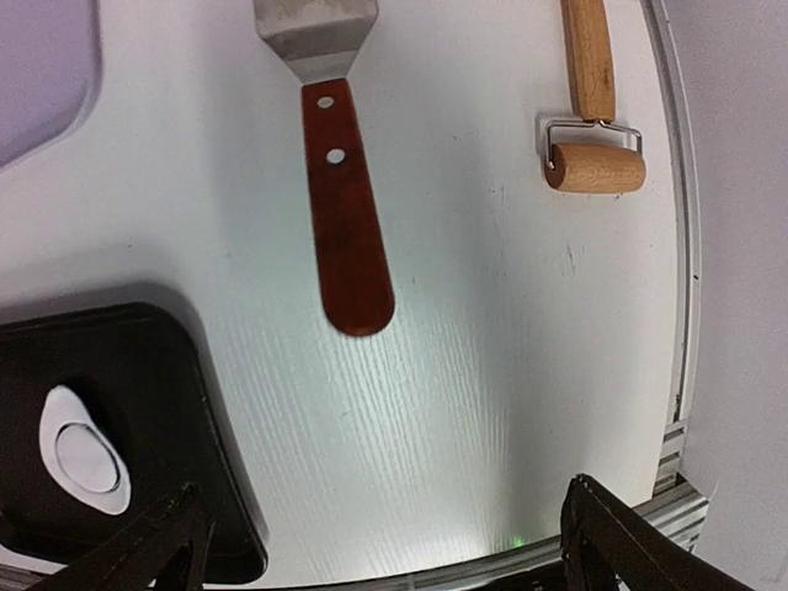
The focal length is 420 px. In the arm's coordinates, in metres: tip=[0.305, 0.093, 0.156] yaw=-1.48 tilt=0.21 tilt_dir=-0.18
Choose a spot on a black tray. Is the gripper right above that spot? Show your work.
Black tray: at (127, 357)
Where the gripper would land: (365, 314)
Error right in the image ≈ -0.162 m
Error up in the image ≈ -0.026 m
Image right, in the arm's axes = (cos(yaw), sin(yaw)) = (cos(-1.48), sin(-1.48)) = (0.091, -0.996)
Image up, in the arm's axes = (-sin(yaw), cos(yaw)) = (0.996, 0.091)
Move = error right × image right + error up × image up = -0.162 × (0.091, -0.996) + (-0.026) × (0.996, 0.091) = (-0.041, 0.159) m
Target = tip + move = (0.305, 0.093) + (-0.041, 0.159) = (0.264, 0.252) m
Length of the move = √((-0.041)² + 0.159²) = 0.164 m
Lined up (within 0.02 m)? 0.164 ≥ 0.02, so no
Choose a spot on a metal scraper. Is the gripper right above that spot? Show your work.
Metal scraper: at (318, 36)
Where the gripper would land: (365, 314)
Error right in the image ≈ -0.024 m
Error up in the image ≈ 0.164 m
Image right, in the arm's axes = (cos(yaw), sin(yaw)) = (cos(-1.48), sin(-1.48)) = (0.091, -0.996)
Image up, in the arm's axes = (-sin(yaw), cos(yaw)) = (0.996, 0.091)
Move = error right × image right + error up × image up = -0.024 × (0.091, -0.996) + 0.164 × (0.996, 0.091) = (0.161, 0.039) m
Target = tip + move = (0.305, 0.093) + (0.161, 0.039) = (0.466, 0.132) m
Length of the move = √(0.161² + 0.039²) = 0.166 m
Lined up (within 0.02 m)? 0.166 ≥ 0.02, so no
